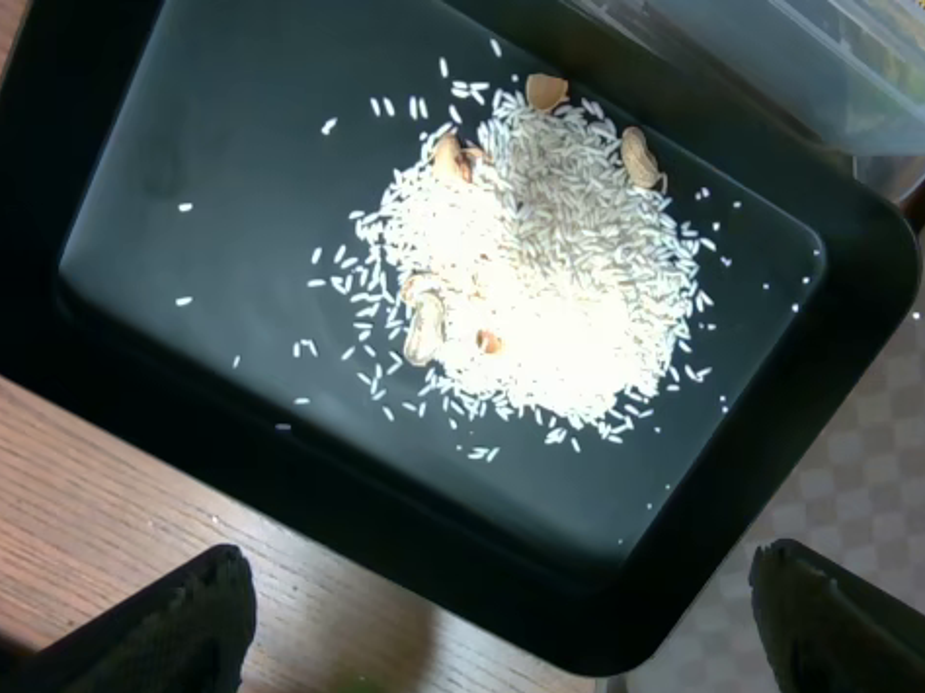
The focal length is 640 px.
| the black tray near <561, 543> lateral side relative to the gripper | Right. |
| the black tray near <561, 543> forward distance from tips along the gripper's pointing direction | 12.5 centimetres. |
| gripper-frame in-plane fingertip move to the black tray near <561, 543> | 2.6 centimetres to the right, 10.9 centimetres down. |
